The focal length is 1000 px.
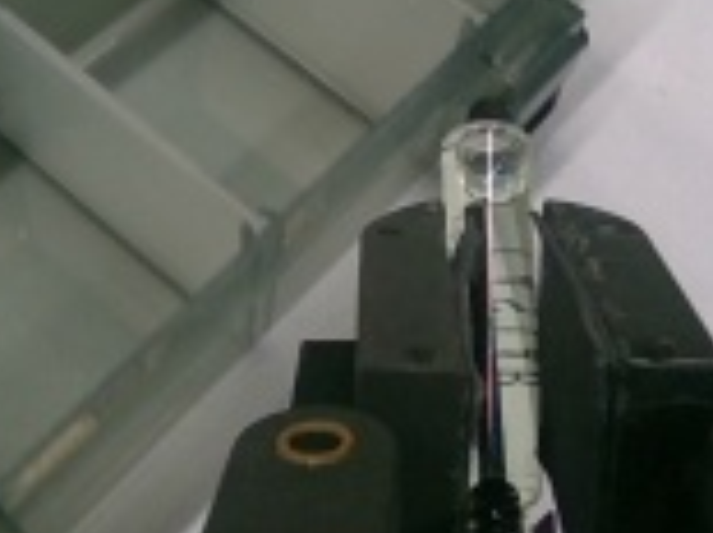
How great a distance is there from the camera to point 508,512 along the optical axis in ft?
0.285

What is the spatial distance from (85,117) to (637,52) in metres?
0.118

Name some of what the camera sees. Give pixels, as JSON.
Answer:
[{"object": "small clear glass tube", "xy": [499, 296]}]

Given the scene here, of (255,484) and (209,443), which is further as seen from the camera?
(209,443)

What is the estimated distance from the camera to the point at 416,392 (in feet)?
0.254

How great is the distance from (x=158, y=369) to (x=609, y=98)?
0.116 metres

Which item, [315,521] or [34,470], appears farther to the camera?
[34,470]

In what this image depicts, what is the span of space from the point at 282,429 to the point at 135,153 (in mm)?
77

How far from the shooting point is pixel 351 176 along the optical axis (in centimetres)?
14.1

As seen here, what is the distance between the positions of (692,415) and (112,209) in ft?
0.369

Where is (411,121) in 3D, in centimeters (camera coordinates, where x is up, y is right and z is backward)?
(2.1, 0.8, -14.5)

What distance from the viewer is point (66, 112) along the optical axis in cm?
14.8

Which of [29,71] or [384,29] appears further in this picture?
[384,29]

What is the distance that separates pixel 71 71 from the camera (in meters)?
0.138

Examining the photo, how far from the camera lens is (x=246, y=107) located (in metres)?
0.189

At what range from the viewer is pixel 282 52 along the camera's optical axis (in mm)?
194

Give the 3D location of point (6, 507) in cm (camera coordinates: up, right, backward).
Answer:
(-2.6, -3.7, -10.6)

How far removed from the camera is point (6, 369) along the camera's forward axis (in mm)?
162
